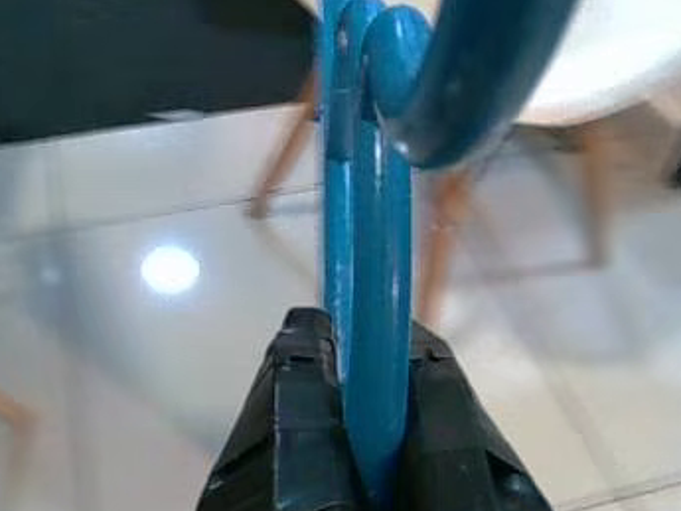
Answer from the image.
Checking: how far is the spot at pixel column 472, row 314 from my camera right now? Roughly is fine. Roughly 105 centimetres.
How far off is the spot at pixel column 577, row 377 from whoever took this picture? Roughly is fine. Roughly 101 centimetres.
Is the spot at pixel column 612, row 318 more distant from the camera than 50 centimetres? Yes.
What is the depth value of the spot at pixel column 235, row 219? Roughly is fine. Roughly 112 centimetres.
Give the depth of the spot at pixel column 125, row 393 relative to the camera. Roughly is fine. Roughly 94 centimetres.
